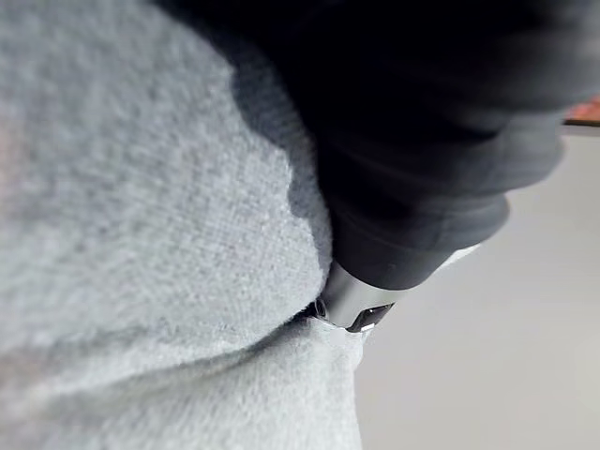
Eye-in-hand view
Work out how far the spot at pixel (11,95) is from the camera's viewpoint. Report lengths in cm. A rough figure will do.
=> 4 centimetres
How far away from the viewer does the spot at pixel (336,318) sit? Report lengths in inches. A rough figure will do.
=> 3 inches
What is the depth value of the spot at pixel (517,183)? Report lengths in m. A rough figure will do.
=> 0.07 metres
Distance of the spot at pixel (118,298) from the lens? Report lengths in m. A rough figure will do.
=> 0.06 metres
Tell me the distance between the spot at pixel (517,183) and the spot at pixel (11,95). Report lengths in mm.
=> 97 millimetres
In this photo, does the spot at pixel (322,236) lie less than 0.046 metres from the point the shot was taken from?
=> no
